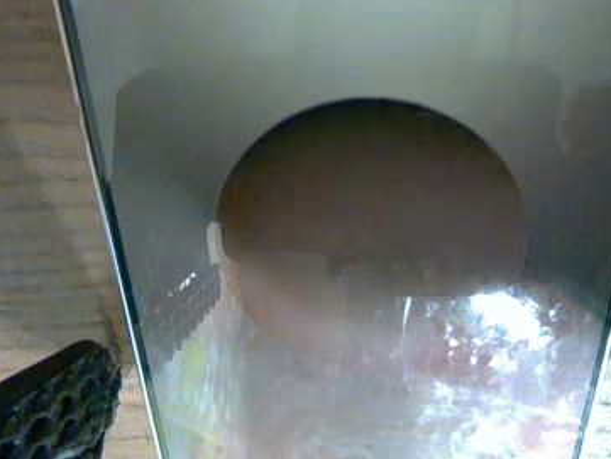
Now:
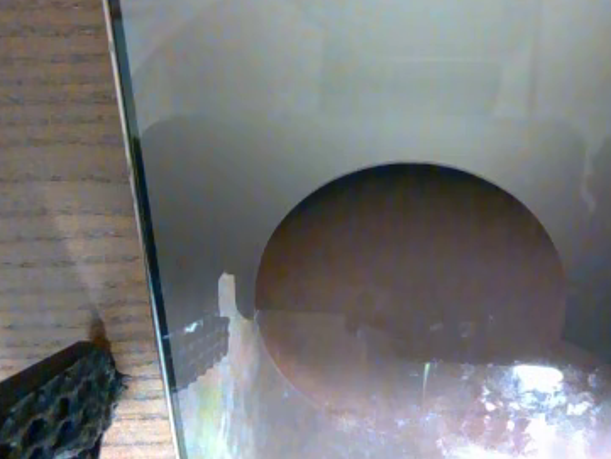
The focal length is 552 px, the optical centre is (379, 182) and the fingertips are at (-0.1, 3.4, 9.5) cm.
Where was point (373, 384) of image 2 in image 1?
[337, 324]
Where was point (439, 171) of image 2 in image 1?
[399, 107]
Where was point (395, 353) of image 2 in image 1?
[358, 292]
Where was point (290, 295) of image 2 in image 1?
[251, 236]
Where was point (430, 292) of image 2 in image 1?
[394, 230]
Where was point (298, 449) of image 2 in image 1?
[274, 390]
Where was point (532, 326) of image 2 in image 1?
[493, 263]
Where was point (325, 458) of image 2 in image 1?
[299, 397]
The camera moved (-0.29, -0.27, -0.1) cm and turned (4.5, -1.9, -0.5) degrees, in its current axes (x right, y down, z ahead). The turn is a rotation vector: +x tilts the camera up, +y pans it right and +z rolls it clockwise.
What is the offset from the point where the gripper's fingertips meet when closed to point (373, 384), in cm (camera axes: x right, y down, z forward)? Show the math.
Same point in image 1: (337, 324)
Lens distortion: small
Without the rotation = (337, 324) rotated by (-4.5, 1.9, 0.5) degrees = (353, 371)
Shift in x = 353 - 373 = -20 px
Pixels from centre = 353 - 379 = -26 px
Depth = (focal length * move right - pixels from centre * move ahead) / shift = (552 * (-0.29) - (-26) * (-0.1)) / (-20) = (-160.08 - 2.6) / (-20) = -162.68 / (-20) = 8.1 cm
Right of the camera = (x - centre x) * depth / focal length = (373 - 379) * 8.1 / 552 = -0.1 cm
Down from the camera = (y - centre y) * depth / focal length = (384 - 182) * 8.1 / 552 = 3.0 cm
Offset = (right, down, depth) - fingertips = (-0.1, 3.0, 8.1) - (-0.1, 3.4, 9.5) = (0.0, -0.4, -1.4) cm
Would closing now pinch that exact spot? yes
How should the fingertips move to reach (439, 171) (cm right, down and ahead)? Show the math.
Same point in image 1: (399, 107)
Lens distortion: small
Without the rotation = (399, 107) rotated by (-4.5, 1.9, 0.5) degrees = (418, 151)
Shift in x = 418 - 439 = -21 px
Pixels from centre = 418 - 379 = 39 px
Depth = (focal length * move right - pixels from centre * move ahead) / shift = (552 * (-0.29) - 39 * (-0.1)) / (-21) = (-160.08 - (-3.9)) / (-21) = -156.18 / (-21) = 7.4 cm
Right of the camera = (x - centre x) * depth / focal length = (439 - 379) * 7.4 / 552 = 0.8 cm
Down from the camera = (y - centre y) * depth / focal length = (171 - 182) * 7.4 / 552 = -0.1 cm
Offset = (right, down, depth) - fingertips = (0.8, -0.1, 7.4) - (-0.1, 3.4, 9.5) = (0.9, -3.5, -2.1) cm
Would closing now pinch that exact spot? no
